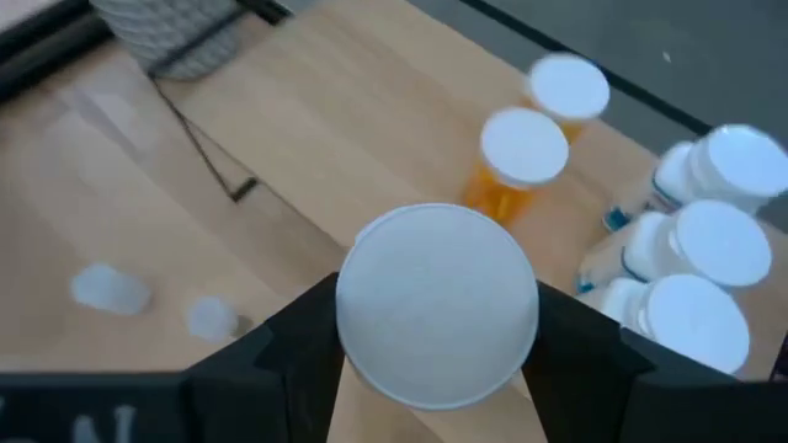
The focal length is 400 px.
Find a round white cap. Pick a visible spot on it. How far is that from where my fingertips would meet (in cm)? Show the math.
Where the fingertips would meet: at (431, 292), depth ≈ 10.9 cm
Round white cap: at (568, 86), depth ≈ 22.2 cm
Ahead = object depth - fingertip depth = 22.2 - 10.9 = 11.3 cm
Right of the fingertips ≈ 8.7 cm
Down from the fingertips ≈ -9.5 cm
Distance = √(ahead² + right² + down²) = √(11.3² + 8.7² + (-9.5)²) = 17.1 cm
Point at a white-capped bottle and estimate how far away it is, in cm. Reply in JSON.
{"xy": [729, 167], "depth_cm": 19.2}
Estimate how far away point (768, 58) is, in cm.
155.4
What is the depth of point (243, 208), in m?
0.416
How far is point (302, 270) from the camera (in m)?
0.393
